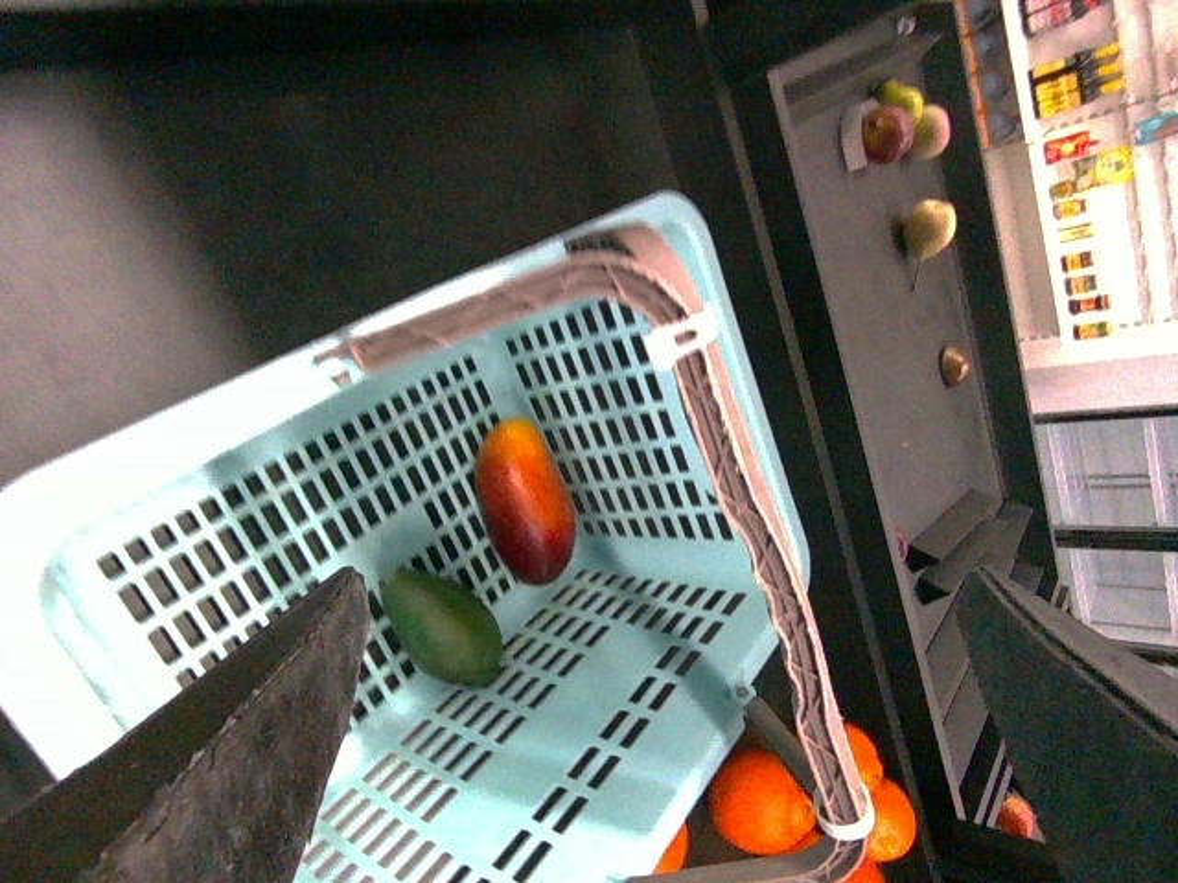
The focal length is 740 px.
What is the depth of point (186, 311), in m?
0.41
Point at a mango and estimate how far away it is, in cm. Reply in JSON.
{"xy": [523, 499], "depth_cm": 50.2}
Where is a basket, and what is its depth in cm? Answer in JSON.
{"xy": [606, 734], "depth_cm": 42.1}
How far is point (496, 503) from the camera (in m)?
0.51
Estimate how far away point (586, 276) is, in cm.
22.7
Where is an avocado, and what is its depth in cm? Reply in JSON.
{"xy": [442, 626], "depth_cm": 45.1}
